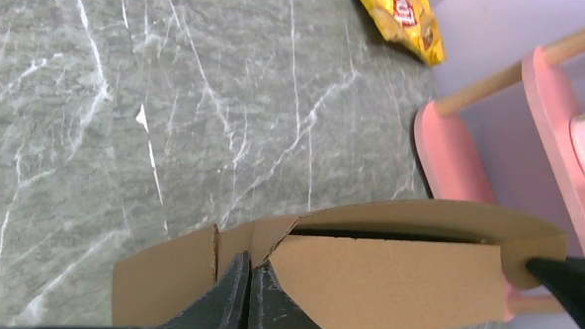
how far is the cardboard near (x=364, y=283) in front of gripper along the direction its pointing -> 2.9 centimetres
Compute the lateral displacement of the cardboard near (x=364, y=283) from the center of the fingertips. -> Right 5.9 centimetres
